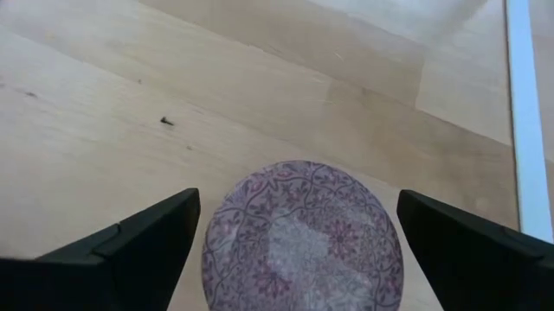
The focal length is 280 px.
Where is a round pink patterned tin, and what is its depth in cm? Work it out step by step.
Position in the image: (303, 233)
Edge pixels: (205, 235), (396, 235)
Span in the image = 396 - 205 = 191 px
Real span ~ 6.0 cm
Depth = focal length * real span / span in the image = 280 * 6.0 / 191 = 8.8 cm
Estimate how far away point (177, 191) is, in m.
0.125
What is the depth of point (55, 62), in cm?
14.2
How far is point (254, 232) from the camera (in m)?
0.084
